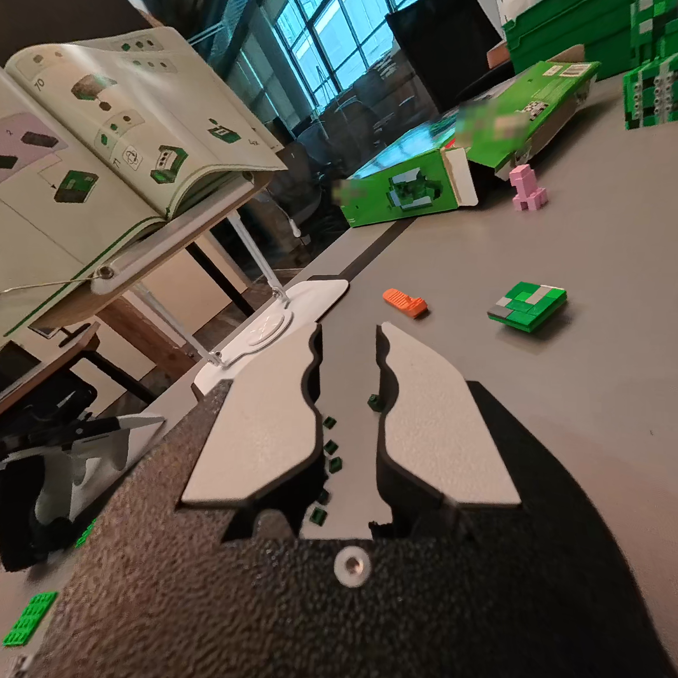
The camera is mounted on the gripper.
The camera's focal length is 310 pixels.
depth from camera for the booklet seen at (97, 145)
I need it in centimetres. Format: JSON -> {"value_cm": 30.7}
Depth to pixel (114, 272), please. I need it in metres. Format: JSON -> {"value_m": 0.292}
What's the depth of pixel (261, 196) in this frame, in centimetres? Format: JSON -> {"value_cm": 354.5}
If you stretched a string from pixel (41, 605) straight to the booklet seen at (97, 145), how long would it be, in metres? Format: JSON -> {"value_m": 0.401}
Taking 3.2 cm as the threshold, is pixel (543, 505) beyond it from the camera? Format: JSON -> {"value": true}
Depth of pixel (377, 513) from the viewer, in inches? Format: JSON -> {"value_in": 6.4}
